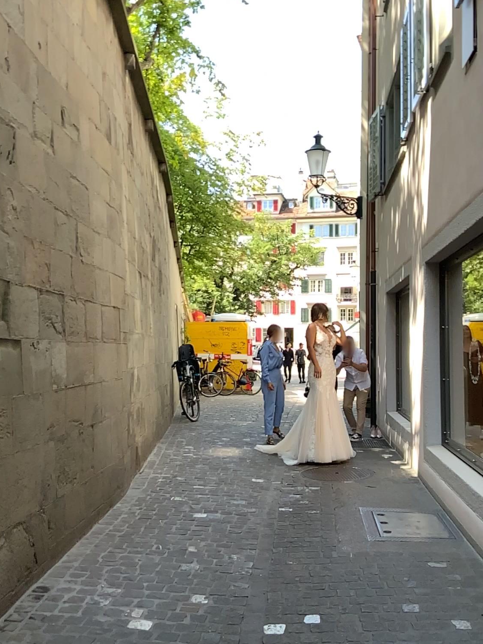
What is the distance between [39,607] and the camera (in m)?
3.39

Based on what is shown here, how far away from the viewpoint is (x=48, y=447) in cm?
409

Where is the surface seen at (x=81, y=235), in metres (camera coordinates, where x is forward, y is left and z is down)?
(4.94, 1.15, -0.62)

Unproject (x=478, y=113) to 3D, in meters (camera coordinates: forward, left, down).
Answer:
(4.08, -1.43, -1.26)

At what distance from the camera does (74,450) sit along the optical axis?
4.58 meters

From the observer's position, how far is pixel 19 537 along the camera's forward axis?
3.59 meters

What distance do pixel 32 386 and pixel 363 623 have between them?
214 centimetres

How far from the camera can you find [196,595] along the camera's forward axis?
11.9 ft

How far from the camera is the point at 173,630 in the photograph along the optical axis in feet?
10.5

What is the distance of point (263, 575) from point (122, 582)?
2.58 ft

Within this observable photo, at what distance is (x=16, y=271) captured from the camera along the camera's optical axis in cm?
371

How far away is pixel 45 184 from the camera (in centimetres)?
424

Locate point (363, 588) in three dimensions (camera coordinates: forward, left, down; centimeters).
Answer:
(362, -65, 141)

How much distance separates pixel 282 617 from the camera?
10.9ft
